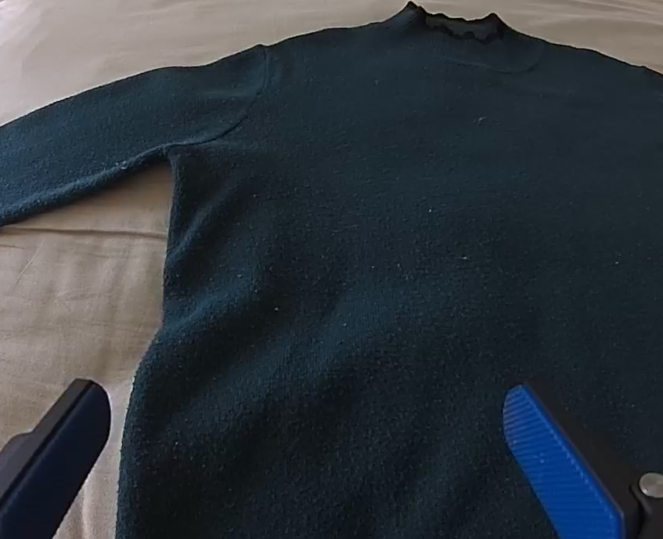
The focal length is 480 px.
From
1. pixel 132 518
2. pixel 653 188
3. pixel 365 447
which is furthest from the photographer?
pixel 653 188

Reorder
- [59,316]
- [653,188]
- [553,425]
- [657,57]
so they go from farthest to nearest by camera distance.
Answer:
[657,57] → [653,188] → [59,316] → [553,425]

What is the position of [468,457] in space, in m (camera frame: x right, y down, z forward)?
(0.063, 0.085, 0.200)

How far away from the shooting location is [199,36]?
0.44 m

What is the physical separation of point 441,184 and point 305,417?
174 mm

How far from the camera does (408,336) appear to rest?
0.24m

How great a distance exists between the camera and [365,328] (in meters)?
0.24

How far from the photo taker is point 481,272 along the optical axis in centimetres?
26.2

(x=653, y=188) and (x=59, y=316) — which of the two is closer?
(x=59, y=316)

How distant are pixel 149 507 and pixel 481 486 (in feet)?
0.47

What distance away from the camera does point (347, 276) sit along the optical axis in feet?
0.86

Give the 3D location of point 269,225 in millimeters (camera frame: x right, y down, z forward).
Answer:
(-37, -26, 283)

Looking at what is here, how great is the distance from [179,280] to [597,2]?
0.69 meters

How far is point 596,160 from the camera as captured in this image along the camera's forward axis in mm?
322

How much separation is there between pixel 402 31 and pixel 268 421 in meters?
0.38

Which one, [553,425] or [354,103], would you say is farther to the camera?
[354,103]

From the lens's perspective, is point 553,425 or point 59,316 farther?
point 59,316

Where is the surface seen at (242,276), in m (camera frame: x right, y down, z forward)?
(-0.049, 0.004, 0.260)

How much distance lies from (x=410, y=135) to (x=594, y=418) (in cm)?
22.6

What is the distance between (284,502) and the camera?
18.7cm

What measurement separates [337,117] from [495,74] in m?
0.16

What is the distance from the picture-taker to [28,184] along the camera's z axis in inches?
11.68

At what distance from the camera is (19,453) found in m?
0.07
